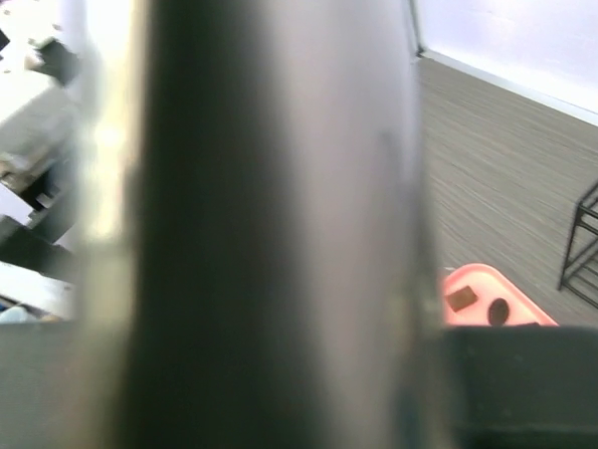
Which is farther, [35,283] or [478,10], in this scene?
[478,10]

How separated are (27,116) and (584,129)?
2.300 ft

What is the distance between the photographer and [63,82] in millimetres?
178

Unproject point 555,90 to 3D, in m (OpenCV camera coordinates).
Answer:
(0.431, -0.225, 0.643)

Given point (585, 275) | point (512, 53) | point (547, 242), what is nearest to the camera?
point (585, 275)

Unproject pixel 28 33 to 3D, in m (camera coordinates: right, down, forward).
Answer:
(-0.121, -0.086, 0.176)

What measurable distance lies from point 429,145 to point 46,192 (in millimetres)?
607

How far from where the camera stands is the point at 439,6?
76.8cm

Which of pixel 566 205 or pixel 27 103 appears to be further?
pixel 566 205

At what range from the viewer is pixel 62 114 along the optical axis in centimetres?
18.5

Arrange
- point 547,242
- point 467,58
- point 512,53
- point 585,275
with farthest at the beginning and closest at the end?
point 467,58 → point 512,53 → point 547,242 → point 585,275

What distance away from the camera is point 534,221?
532 millimetres

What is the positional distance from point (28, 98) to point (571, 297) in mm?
546

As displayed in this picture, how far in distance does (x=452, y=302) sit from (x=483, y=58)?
512 millimetres

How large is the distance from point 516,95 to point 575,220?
0.403m

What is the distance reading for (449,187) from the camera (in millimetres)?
619

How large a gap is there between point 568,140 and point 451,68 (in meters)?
0.296

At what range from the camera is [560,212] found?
0.525 metres

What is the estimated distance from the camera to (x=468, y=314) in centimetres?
49.1

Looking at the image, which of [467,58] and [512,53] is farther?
[467,58]

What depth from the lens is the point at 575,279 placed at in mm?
467

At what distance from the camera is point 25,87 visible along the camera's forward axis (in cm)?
17.2

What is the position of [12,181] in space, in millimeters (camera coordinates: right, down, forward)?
(-154, -23, 213)
